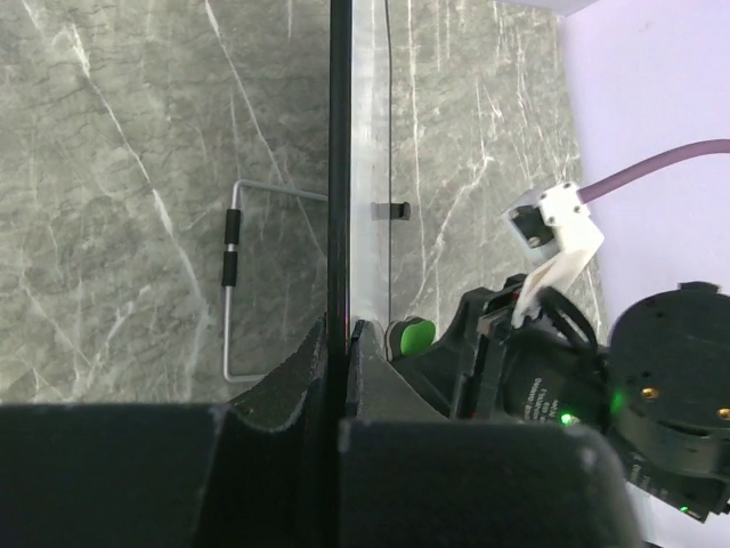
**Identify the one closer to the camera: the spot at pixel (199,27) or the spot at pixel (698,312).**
spot at pixel (698,312)

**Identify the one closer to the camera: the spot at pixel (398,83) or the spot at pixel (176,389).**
spot at pixel (176,389)

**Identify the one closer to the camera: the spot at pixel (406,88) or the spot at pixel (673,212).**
spot at pixel (406,88)

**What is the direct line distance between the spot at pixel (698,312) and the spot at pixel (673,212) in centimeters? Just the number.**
62.4

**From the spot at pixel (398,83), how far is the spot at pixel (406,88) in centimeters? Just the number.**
1.1

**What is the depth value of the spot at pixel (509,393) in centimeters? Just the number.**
25.4

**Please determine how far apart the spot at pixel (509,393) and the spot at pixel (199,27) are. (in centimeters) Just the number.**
33.3

